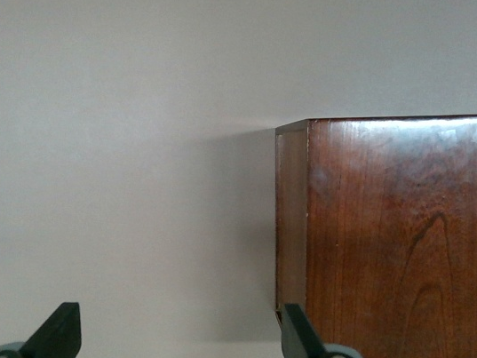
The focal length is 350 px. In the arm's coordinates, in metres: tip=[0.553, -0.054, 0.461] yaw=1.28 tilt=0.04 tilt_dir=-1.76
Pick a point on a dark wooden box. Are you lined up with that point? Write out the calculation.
Dark wooden box: pixel (380, 196)
Where the gripper would land: (206, 202)
Gap right in the image ≈ 0.213 m
Gap up in the image ≈ 0.031 m
Image right, in the arm's axes = (cos(yaw), sin(yaw)) = (cos(1.28), sin(1.28)) = (0.287, 0.958)
Image up, in the arm's axes = (-sin(yaw), cos(yaw)) = (-0.958, 0.287)
Move = gap right * image right + gap up * image up = 0.213 * (0.287, 0.958) + 0.031 * (-0.958, 0.287) = (0.031, 0.213) m
New position = tip + move = (0.553, -0.054) + (0.031, 0.213) = (0.584, 0.159) m
Length of the move = sqrt(0.031^2 + 0.213^2) = 0.215 m
Lined up (within 0.02 m)? 0.215 >= 0.02, so no
